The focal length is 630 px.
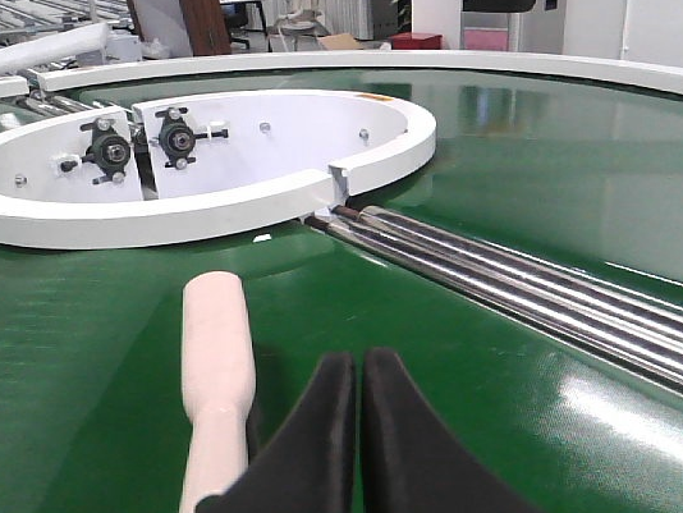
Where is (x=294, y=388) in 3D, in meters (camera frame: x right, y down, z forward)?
(-0.029, 0.083, 0.404)

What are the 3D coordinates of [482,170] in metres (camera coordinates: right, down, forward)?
(0.177, -0.108, 0.788)

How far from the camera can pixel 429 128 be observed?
0.82m

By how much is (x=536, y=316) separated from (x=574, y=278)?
0.07 metres

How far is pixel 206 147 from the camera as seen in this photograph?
1.12 meters

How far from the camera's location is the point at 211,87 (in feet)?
4.86

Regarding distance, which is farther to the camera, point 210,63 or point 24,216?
point 210,63

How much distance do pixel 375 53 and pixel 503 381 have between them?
1340mm

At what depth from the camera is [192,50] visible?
2029 mm

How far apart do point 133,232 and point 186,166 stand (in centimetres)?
54.5

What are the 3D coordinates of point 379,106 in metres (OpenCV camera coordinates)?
(0.060, -0.237, 0.993)

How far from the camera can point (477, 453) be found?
0.34 metres

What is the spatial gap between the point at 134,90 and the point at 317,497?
5.020 feet

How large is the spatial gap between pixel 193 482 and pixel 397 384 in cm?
15.5

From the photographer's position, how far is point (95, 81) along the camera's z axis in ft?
4.93

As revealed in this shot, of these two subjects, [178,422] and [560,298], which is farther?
[560,298]

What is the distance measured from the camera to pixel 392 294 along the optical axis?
0.51 m

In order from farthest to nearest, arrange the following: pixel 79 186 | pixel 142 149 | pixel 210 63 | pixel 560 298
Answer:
pixel 210 63 → pixel 142 149 → pixel 79 186 → pixel 560 298

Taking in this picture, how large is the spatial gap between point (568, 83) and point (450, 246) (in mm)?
844

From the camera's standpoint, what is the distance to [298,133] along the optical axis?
111.9 cm

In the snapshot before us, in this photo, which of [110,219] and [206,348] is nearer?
[206,348]

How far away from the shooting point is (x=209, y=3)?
6.450ft

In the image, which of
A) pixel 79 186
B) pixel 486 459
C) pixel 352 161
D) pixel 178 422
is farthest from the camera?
pixel 79 186
